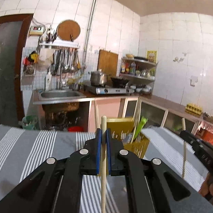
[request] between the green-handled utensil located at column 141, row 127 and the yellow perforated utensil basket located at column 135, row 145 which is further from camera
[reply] The green-handled utensil is farther.
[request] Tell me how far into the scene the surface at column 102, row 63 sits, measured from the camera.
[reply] 1718 mm or so.
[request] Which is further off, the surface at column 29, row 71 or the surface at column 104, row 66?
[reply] The surface at column 104, row 66 is deeper.
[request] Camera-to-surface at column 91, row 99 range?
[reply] 1144 mm.
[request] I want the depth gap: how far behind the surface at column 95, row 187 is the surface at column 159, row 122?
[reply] The surface at column 159, row 122 is farther by 1226 mm.
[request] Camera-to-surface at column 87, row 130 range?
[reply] Depth: 1277 mm.
